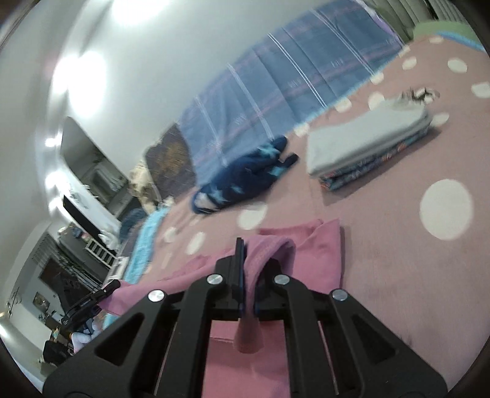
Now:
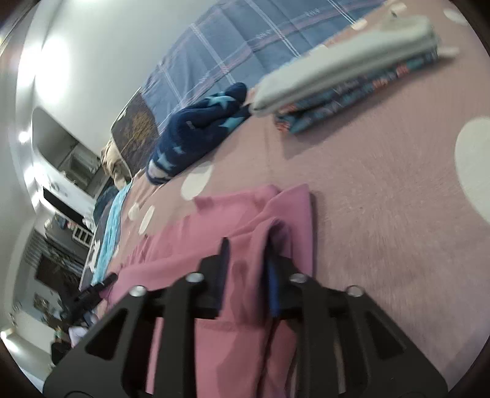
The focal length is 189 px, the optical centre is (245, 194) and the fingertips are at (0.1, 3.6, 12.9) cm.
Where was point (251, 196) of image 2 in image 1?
[305, 227]
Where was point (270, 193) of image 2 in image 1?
[317, 224]
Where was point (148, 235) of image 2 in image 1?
[204, 255]
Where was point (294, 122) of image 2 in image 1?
[332, 183]
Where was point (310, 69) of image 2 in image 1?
[345, 150]
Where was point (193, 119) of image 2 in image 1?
[251, 167]
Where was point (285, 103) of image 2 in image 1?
[328, 171]
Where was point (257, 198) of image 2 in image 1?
[309, 227]
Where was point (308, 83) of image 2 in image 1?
[343, 160]
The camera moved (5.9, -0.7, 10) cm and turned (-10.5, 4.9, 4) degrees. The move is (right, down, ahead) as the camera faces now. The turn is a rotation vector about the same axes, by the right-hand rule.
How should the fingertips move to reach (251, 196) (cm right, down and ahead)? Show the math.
In image 1: (305, 227)
Lens distortion: too large to triangulate
Estimated depth ≈ 16.5 cm
Right of the camera = (x − centre x) × depth / focal length = (251 − 245) × 16.5 / 189 = 0.5 cm
Down from the camera = (y − centre y) × depth / focal length = (196 − 194) × 16.5 / 189 = 0.2 cm
From the fingertips = (right, down, depth) − fingertips = (0.5, 0.2, 16.5) − (0.1, 3.6, 12.9) = (0.4, -3.4, 3.6) cm
Between the fingers? no
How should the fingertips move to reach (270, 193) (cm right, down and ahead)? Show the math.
In image 1: (317, 224)
Lens distortion: too large to triangulate
Estimated depth ≈ 14.6 cm
Right of the camera = (x − centre x) × depth / focal length = (270 − 245) × 14.6 / 189 = 1.9 cm
Down from the camera = (y − centre y) × depth / focal length = (193 − 194) × 14.6 / 189 = -0.1 cm
From the fingertips = (right, down, depth) − fingertips = (1.9, -0.1, 14.6) − (0.1, 3.6, 12.9) = (1.8, -3.7, 1.7) cm
Between the fingers? no
